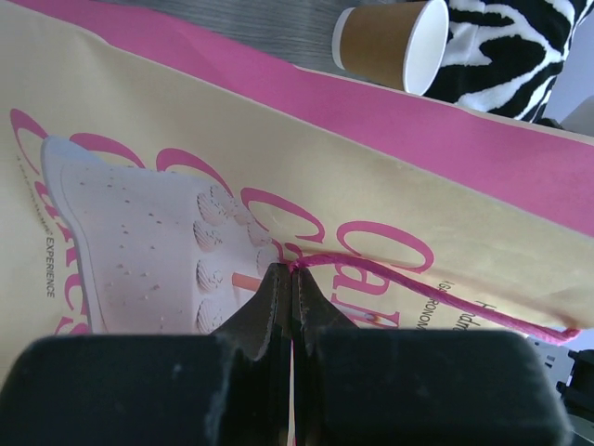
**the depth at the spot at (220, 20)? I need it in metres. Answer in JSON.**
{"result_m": 0.267}

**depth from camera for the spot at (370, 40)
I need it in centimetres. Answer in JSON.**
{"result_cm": 34.3}

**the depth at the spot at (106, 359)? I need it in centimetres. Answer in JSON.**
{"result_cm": 3.2}

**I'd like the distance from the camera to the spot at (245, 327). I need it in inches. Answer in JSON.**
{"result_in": 3.2}

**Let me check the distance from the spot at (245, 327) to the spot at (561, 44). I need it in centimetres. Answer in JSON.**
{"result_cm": 55.4}

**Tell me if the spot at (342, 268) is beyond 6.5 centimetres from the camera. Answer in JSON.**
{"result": true}

